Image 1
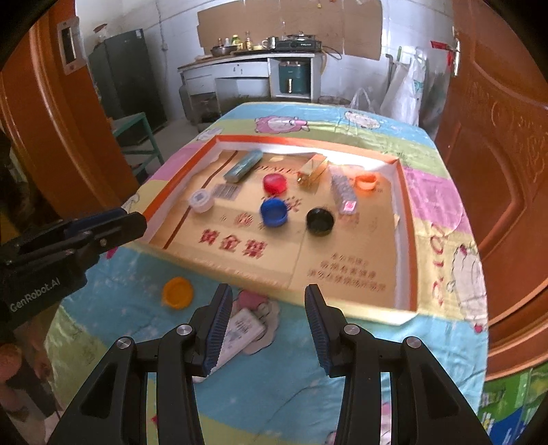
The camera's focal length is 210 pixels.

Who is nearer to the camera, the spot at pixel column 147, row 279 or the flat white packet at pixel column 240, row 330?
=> The flat white packet at pixel column 240, row 330, I think.
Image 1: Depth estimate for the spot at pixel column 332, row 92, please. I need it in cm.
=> Looks like 156.3 centimetres.
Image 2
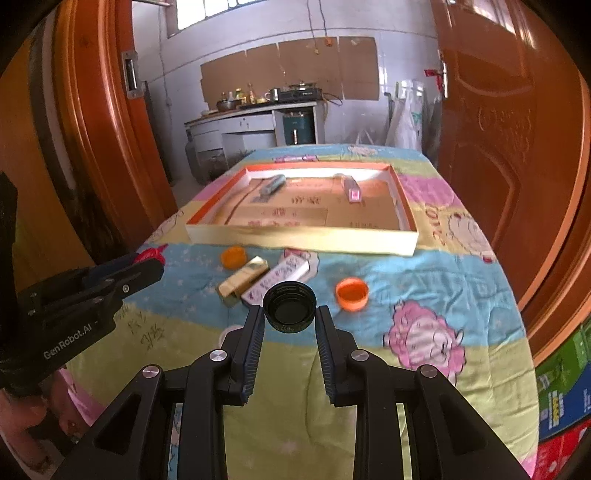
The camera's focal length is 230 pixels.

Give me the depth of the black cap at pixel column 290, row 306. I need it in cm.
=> 12.8 centimetres or so.
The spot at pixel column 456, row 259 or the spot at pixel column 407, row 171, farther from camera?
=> My answer is the spot at pixel column 407, row 171.
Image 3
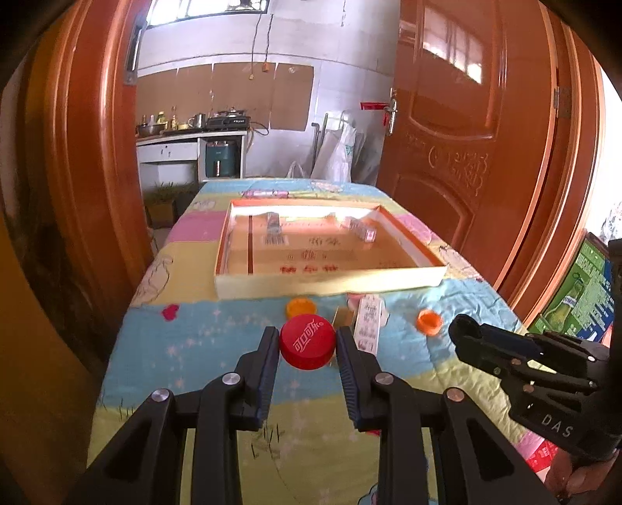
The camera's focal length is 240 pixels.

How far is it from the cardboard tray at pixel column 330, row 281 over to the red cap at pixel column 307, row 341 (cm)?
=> Close to 15.0 centimetres.
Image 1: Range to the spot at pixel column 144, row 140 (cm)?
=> That's 206.7 centimetres.
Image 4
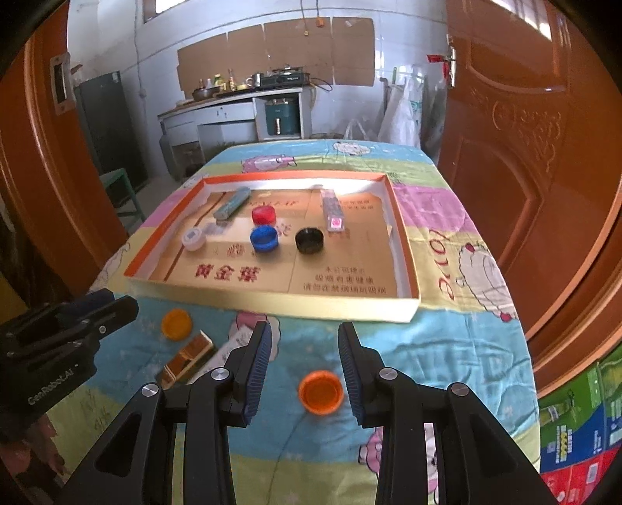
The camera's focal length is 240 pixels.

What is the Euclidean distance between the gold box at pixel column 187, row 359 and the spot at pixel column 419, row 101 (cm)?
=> Just about 154.9 centimetres.
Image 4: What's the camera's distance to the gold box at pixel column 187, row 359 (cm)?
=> Its depth is about 16.3 centimetres.
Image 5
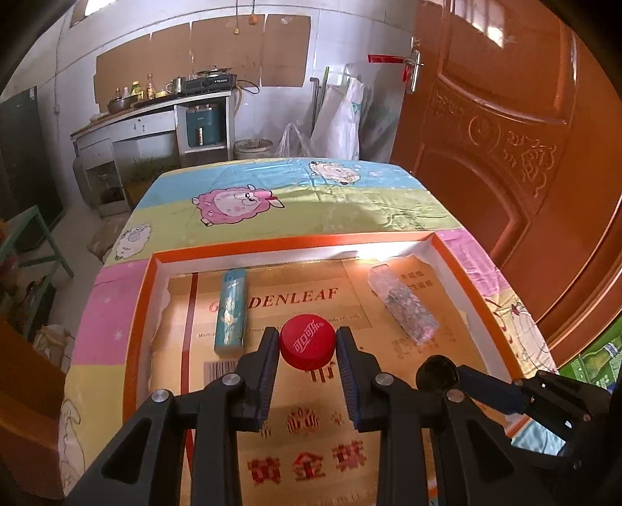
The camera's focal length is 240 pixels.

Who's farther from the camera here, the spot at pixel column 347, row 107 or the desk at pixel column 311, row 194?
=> The spot at pixel column 347, row 107 is further.
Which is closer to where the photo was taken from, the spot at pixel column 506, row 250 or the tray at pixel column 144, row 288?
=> The tray at pixel column 144, row 288 is nearer the lens.
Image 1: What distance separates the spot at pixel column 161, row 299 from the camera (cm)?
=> It's 18.8 centimetres away.
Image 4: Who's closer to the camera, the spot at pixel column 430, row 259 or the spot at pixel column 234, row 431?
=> Looks like the spot at pixel column 234, row 431.
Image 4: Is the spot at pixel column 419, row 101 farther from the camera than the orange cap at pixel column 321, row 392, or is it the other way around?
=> The spot at pixel column 419, row 101 is the farther one.
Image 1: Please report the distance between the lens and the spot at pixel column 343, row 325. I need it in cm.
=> The spot at pixel column 343, row 325 sits about 8.1 centimetres away.
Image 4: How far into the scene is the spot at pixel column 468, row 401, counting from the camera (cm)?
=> 5.6 centimetres.
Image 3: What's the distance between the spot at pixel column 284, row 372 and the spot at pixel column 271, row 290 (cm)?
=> Approximately 9.4 centimetres.
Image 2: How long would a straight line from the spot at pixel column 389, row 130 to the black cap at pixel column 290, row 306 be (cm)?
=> Approximately 169.6 centimetres.
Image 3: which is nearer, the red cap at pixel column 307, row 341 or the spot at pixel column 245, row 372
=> The nearer one is the spot at pixel column 245, row 372.
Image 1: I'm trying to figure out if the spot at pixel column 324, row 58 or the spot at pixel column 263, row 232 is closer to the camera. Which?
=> The nearer one is the spot at pixel column 263, row 232.
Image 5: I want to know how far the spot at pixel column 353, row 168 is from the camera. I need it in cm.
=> The spot at pixel column 353, row 168 sits about 43.9 centimetres away.
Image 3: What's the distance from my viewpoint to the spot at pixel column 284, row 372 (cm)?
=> Maybe 18.8 centimetres.
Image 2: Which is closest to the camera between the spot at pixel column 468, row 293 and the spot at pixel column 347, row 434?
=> Going with the spot at pixel column 347, row 434.
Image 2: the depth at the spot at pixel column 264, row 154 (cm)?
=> Close to 64.8 centimetres.
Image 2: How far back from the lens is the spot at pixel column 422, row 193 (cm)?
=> Roughly 35.6 centimetres from the viewpoint.
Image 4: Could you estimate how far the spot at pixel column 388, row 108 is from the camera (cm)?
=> The spot at pixel column 388, row 108 sits about 126.8 centimetres away.
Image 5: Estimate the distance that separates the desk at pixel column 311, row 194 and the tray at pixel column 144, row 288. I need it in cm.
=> Roughly 25.7 centimetres in a straight line.
